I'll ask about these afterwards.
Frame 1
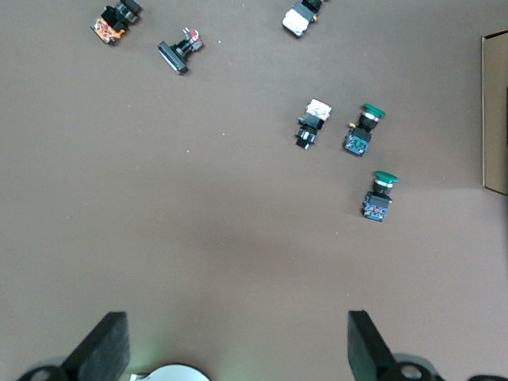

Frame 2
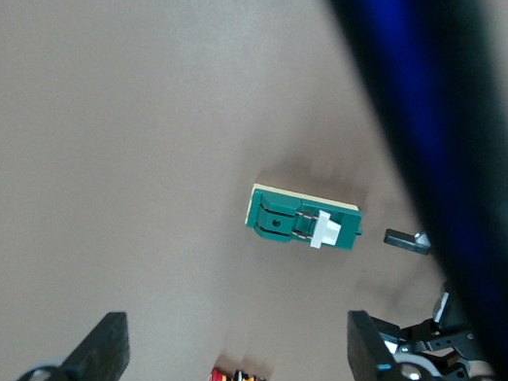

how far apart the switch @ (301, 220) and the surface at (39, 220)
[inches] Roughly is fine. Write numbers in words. twelve inches
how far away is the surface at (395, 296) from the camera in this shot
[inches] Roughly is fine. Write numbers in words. eighteen inches
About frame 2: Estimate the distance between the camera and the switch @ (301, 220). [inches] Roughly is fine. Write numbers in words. sixteen inches
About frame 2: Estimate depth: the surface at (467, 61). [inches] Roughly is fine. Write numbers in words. fourteen inches
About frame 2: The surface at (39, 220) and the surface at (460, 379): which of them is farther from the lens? the surface at (39, 220)
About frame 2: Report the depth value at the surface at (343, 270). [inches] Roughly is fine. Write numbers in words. eighteen inches
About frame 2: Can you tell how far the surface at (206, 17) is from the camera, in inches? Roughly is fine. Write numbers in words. fourteen inches
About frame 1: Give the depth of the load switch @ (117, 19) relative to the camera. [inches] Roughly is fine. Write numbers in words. twenty-two inches
